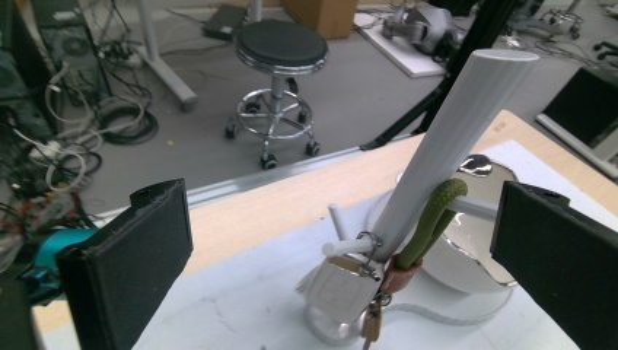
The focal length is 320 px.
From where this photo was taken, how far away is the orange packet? not visible
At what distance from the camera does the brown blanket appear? not visible
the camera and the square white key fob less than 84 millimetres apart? no
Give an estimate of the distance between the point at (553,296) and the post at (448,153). 72 millimetres
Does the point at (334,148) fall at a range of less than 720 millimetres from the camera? no
